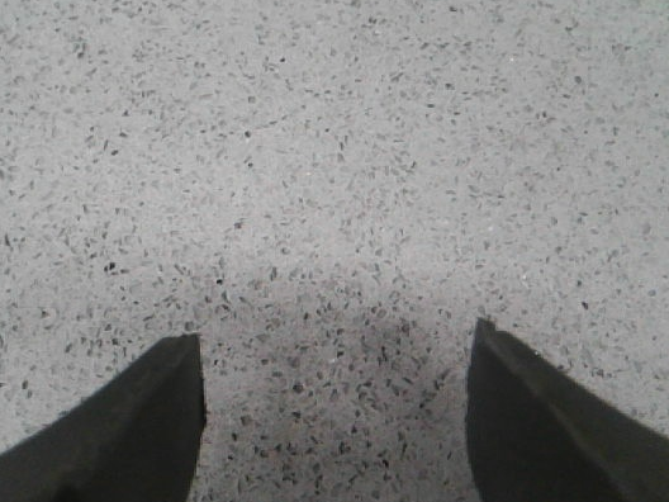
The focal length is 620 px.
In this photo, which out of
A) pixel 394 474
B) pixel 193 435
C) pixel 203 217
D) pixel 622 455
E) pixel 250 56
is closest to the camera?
pixel 622 455

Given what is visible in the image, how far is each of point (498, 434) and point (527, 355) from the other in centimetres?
1.4

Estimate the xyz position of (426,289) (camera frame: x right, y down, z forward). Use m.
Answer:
(0.029, 0.012, 0.195)

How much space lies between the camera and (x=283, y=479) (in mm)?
175

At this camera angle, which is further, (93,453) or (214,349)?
(214,349)

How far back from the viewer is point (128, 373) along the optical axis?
0.099 m

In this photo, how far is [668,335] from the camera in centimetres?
19.8

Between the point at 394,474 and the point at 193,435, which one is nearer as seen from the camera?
the point at 193,435

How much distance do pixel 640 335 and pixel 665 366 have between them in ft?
0.038

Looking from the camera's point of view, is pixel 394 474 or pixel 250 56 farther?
pixel 250 56

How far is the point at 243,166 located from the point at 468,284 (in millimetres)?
82

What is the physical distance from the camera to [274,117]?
211 millimetres

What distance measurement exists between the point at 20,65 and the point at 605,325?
21.1cm

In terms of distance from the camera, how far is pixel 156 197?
0.652ft

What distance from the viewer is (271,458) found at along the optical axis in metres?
0.176

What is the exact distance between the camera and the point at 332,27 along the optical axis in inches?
8.87

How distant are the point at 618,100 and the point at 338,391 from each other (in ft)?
0.478

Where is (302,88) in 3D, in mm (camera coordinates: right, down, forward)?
(-11, -57, 216)

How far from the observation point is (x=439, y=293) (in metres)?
0.196

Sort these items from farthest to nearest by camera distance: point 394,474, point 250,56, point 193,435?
point 250,56 > point 394,474 > point 193,435

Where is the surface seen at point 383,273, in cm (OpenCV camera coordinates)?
(1.5, 0.7, 19.6)

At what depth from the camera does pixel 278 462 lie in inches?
6.92

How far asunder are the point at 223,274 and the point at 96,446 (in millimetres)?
116
